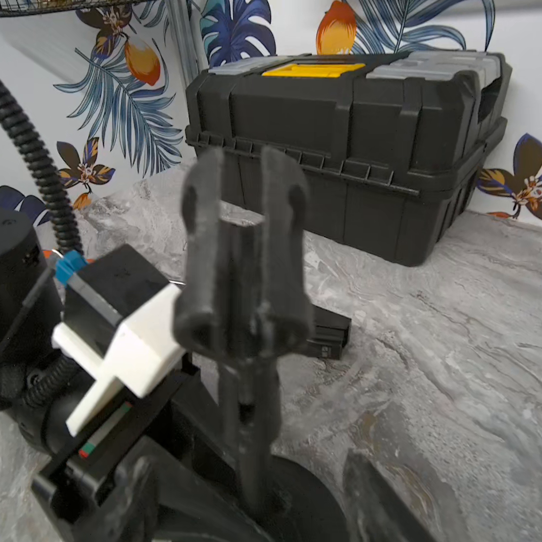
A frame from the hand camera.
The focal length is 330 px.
The move that takes the tool tip to the black toolbox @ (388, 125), in its own frame, is one hundred thirty-one millimetres right, seventy-seven millimetres up and three hundred millimetres forward.
